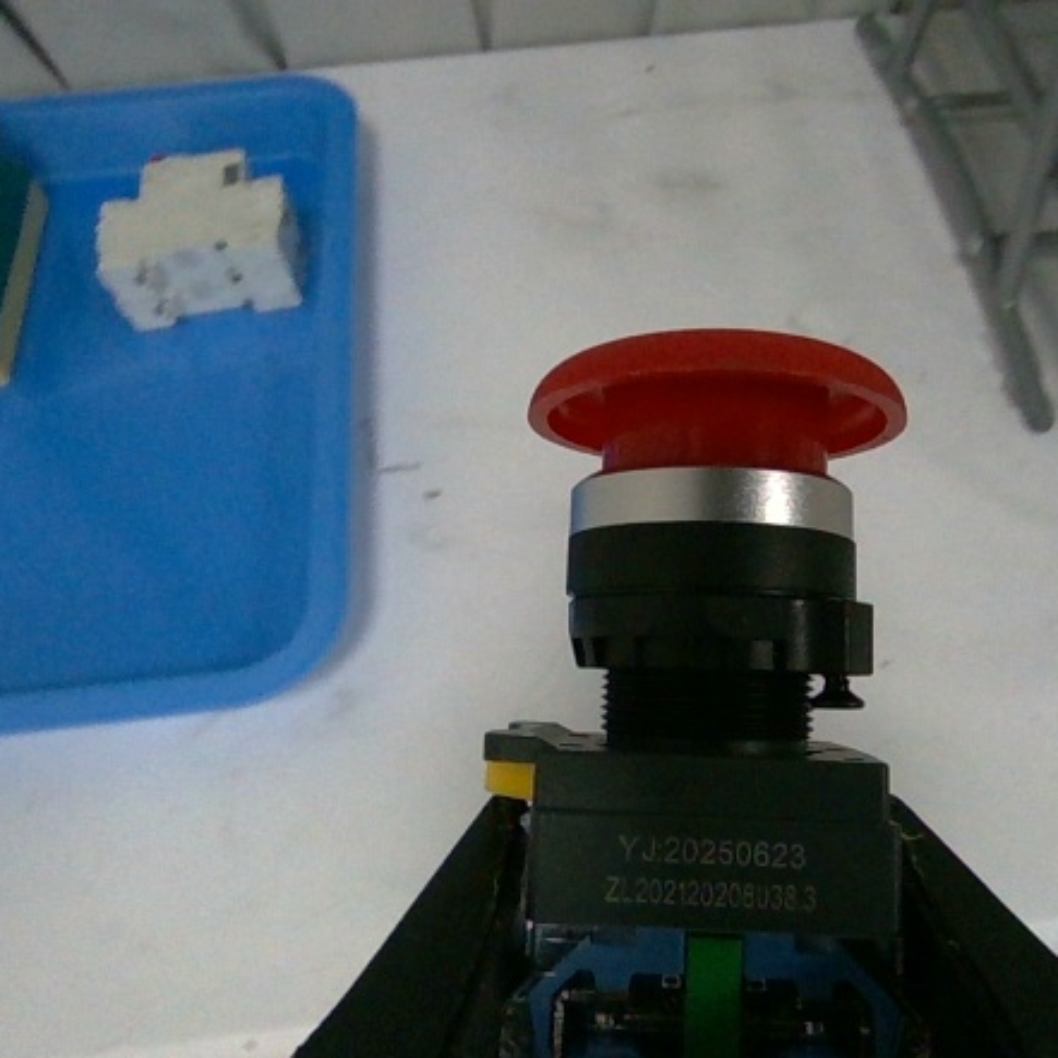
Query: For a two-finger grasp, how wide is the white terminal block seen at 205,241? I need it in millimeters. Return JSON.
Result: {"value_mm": 82}
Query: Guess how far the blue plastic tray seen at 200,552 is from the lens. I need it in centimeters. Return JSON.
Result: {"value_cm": 35.8}
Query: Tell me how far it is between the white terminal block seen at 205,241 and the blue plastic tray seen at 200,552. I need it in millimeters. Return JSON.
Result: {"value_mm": 136}
